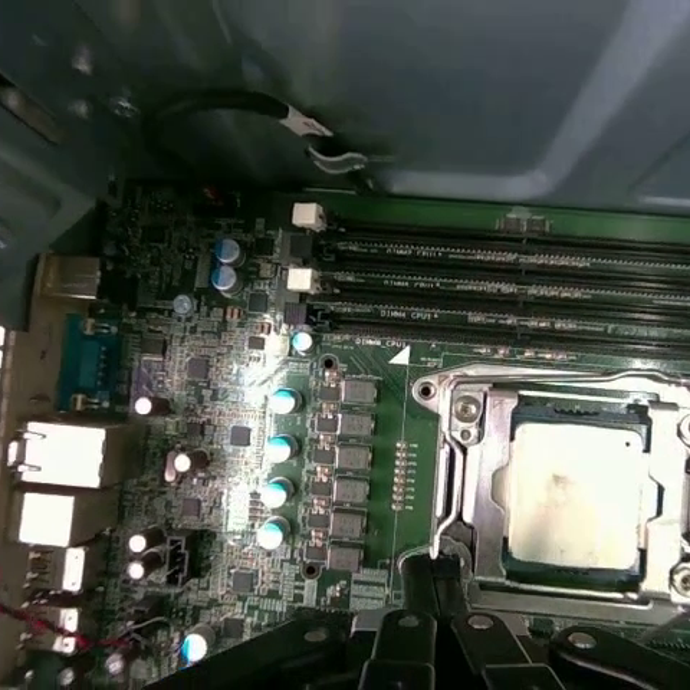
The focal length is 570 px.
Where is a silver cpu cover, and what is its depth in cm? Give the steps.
Position in the image: (587, 495)
Edges: (570, 616), (578, 370)
Size in pixels = sqrt((578 - 570)^2 + (616 - 370)^2) = 246 px
Physical size ≈ 7.6 cm
Distance = focal length * physical size / size in pixels = 570 * 7.6 / 246 = 17.6 cm
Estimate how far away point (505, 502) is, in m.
0.173
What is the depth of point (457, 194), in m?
0.188
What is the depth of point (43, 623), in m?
0.142
